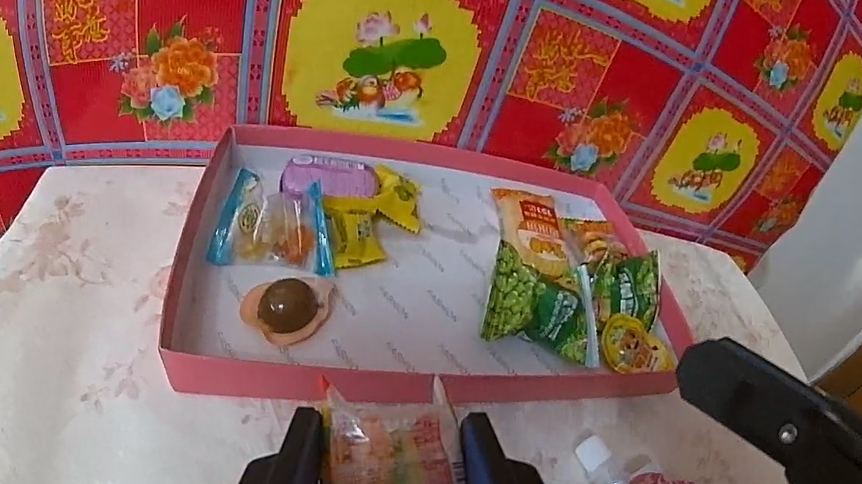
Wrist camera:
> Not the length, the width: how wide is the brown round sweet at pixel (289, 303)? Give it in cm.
2.6 centimetres.
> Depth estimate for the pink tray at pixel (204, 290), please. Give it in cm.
20.8 centimetres.
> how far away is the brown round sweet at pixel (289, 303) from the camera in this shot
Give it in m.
0.200 metres.
